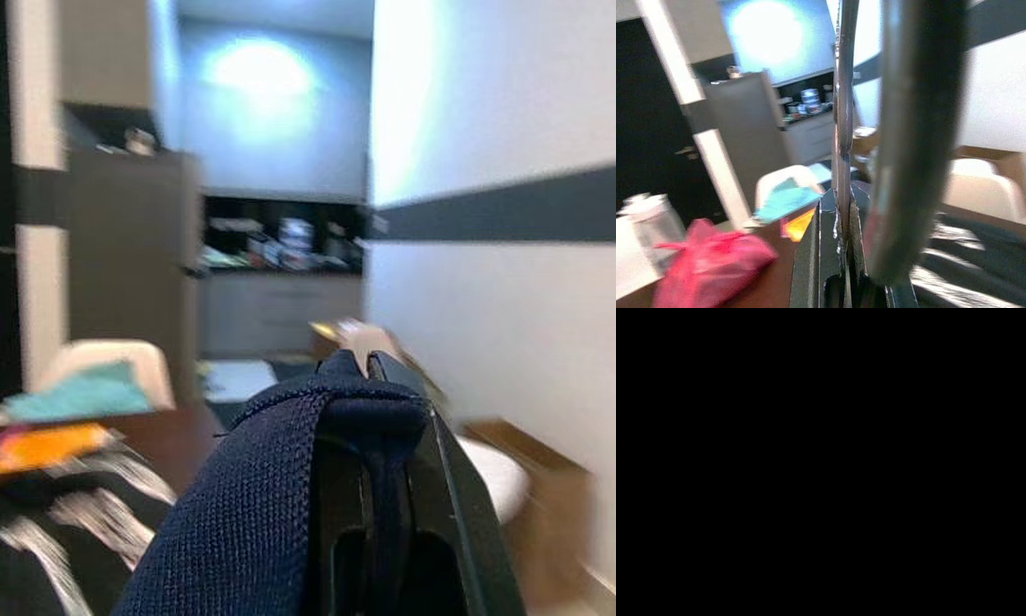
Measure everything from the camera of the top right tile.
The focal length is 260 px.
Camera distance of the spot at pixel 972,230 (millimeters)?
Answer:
The depth of the spot at pixel 972,230 is 357 mm.
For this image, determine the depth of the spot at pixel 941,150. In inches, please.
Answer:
The range from the camera to the spot at pixel 941,150 is 3.0 in.
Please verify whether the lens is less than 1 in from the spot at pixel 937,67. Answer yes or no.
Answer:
no
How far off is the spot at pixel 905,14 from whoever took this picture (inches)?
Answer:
The z-distance from the camera to the spot at pixel 905,14 is 2.6 in.
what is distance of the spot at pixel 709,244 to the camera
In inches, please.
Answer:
The range from the camera to the spot at pixel 709,244 is 18.0 in.
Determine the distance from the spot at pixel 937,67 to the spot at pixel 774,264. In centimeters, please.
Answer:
Measured point to point, the spot at pixel 937,67 and the spot at pixel 774,264 are 49.4 cm apart.
